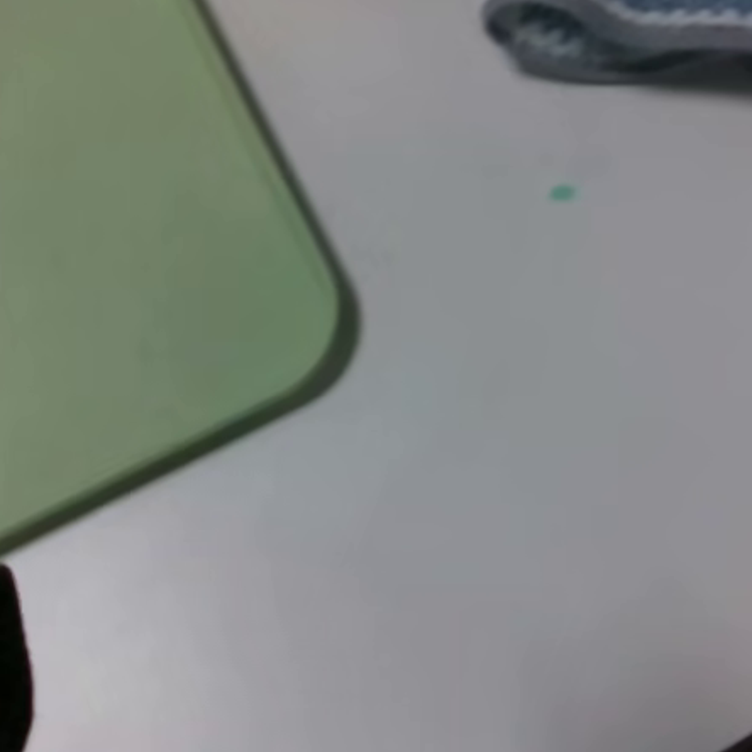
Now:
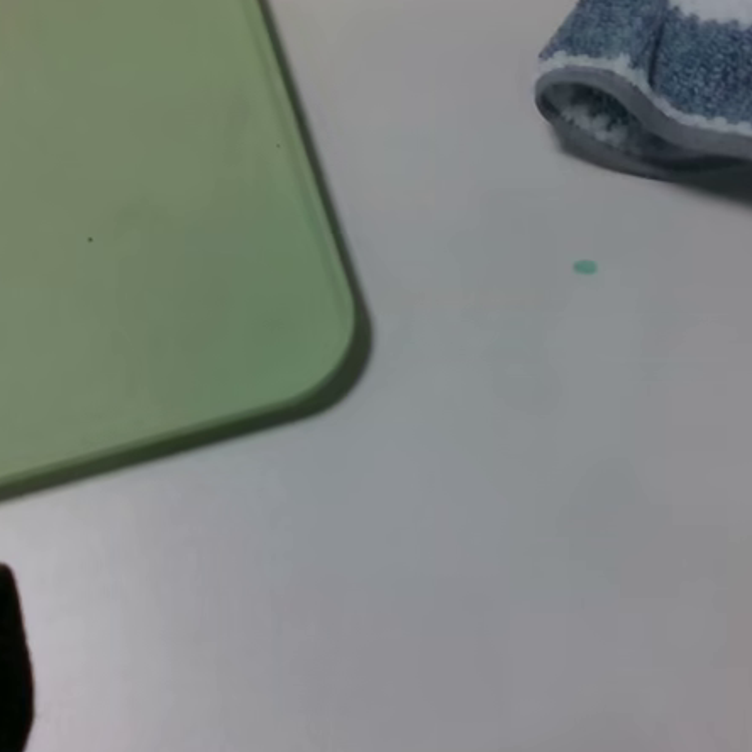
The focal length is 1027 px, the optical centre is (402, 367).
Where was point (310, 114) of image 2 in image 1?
[256, 83]
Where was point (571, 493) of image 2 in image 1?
[585, 431]
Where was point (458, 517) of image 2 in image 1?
[476, 475]
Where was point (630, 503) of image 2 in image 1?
[646, 431]
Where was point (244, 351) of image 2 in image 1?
[235, 346]
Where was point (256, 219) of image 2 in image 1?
[221, 207]
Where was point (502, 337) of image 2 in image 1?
[490, 284]
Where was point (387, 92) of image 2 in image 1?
[329, 44]
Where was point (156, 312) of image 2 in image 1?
[140, 322]
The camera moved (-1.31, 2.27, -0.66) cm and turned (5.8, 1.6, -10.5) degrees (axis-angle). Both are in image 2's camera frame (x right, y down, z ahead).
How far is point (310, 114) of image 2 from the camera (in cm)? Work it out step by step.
In image 1: (256, 83)
Lens distortion: small
Without the rotation = (256, 83) rotated by (-5.8, -1.6, 10.5) degrees = (274, 167)
Shift in y = 167 - 114 = 53 px
Pixels from centre = 167 - 367 = -200 px
Depth = (focal length · move down - pixels from centre · move ahead) / shift = (1027 · 2.27 - (-200) · (-0.66)) / 53 = (2331.29 - 132) / 53 = 2199.29 / 53 = 41.5 cm
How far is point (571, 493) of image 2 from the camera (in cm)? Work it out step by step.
In image 1: (585, 431)
Lens distortion: small
Without the rotation = (585, 431) rotated by (-5.8, -1.6, 10.5) degrees = (533, 565)
Shift in y = 565 - 493 = 72 px
Pixels from centre = 565 - 367 = 198 px
Depth = (focal length · move down - pixels from centre · move ahead) / shift = (1027 · 2.27 - 198 · (-0.66)) / 72 = (2331.29 - (-130.68)) / 72 = 2461.97 / 72 = 34.2 cm
